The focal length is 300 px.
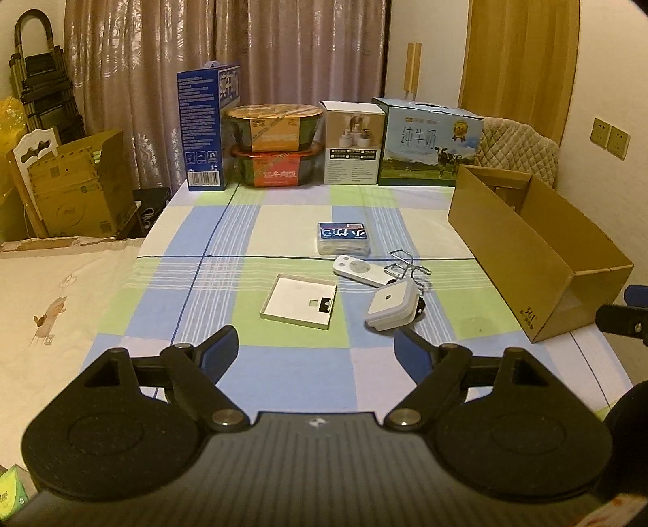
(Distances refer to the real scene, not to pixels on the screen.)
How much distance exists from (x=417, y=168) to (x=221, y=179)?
18.22 inches

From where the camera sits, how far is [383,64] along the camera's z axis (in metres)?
1.308

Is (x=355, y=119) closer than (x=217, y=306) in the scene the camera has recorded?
No

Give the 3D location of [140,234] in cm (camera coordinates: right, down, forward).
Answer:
(-84.3, -10.3, 126.7)

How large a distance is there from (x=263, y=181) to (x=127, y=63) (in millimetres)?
1379

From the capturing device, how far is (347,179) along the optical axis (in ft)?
2.265

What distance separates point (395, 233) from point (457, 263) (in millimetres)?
130

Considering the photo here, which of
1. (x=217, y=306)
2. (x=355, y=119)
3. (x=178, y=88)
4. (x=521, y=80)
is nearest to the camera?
(x=217, y=306)

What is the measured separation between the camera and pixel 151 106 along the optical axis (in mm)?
1352

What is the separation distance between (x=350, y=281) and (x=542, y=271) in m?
0.280

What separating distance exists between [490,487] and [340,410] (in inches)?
10.64

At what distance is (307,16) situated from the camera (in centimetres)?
115.4

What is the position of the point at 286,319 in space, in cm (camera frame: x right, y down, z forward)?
(-3.7, 7.8, 36.9)

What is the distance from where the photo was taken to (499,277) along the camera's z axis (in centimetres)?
42.3

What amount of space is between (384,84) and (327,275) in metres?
1.346

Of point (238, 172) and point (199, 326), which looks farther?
point (238, 172)

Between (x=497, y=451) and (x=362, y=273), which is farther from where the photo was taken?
(x=362, y=273)

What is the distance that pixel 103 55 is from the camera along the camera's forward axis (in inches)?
42.90

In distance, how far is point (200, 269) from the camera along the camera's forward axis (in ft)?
1.458

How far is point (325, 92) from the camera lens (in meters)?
1.399

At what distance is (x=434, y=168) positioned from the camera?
693 millimetres

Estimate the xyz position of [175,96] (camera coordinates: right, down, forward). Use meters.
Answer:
(-0.761, -0.861, 1.336)

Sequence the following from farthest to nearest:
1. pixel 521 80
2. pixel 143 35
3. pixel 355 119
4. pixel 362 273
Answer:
pixel 143 35
pixel 521 80
pixel 355 119
pixel 362 273
